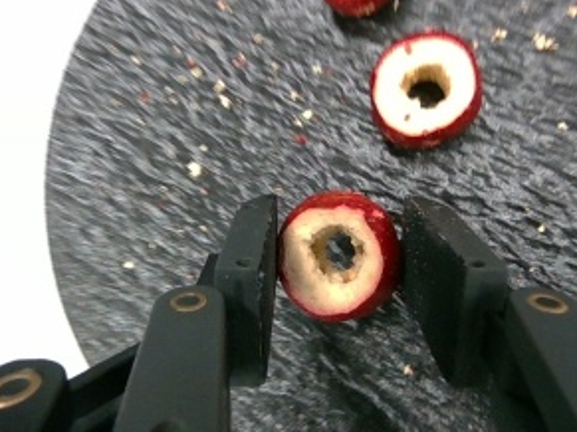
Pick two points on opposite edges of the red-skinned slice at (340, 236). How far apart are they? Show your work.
Real span: about 2.8 cm
Endpoints: (340, 191), (340, 320)
Apparent span = 320 - 191 = 129 px
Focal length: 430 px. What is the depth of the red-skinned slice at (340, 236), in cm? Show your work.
Distance from the camera = focal length * real span / apparent span = 430 * 2.8 / 129 = 9.3 cm
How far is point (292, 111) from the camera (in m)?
0.141
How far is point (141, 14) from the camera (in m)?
0.152
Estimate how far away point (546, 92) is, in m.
0.117
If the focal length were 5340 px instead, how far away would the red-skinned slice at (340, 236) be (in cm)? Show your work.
Distance from the camera = focal length * real span / apparent span = 5340 * 2.8 / 129 = 115.9 cm
